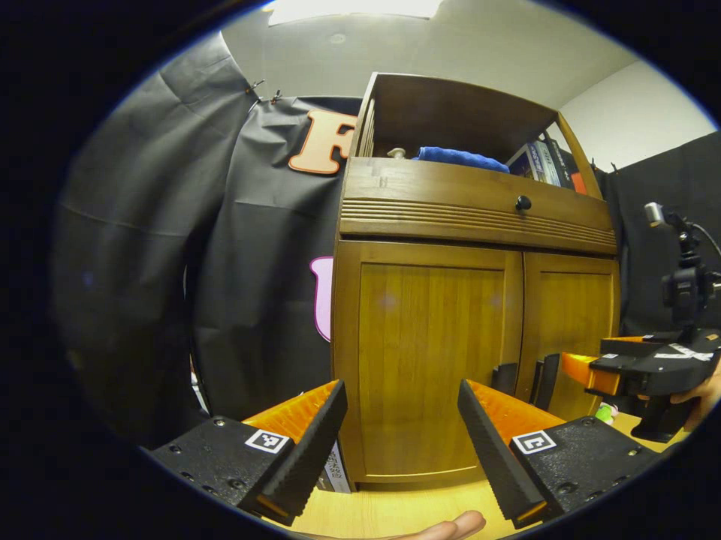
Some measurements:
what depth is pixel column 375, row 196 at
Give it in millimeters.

I'd estimate 320 mm.

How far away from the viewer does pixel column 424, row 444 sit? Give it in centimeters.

Pixel column 424, row 444 sits about 26.7 cm away.

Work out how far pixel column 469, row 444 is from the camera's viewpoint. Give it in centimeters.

Somewhere near 26.0 cm.

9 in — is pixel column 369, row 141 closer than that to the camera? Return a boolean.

false

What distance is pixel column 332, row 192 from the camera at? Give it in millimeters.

The camera is 708 mm from pixel column 332, row 192.

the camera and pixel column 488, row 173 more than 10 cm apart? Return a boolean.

true

